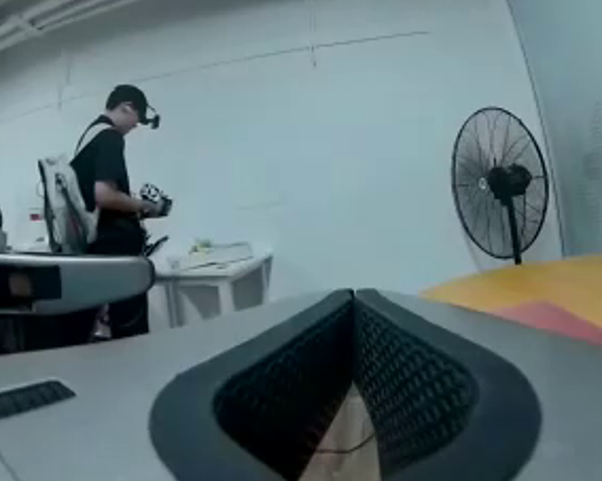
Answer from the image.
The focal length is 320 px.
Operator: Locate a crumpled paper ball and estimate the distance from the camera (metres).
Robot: No crumpled paper ball in this image.
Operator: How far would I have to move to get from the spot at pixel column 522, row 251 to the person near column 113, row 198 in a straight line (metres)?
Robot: 1.88
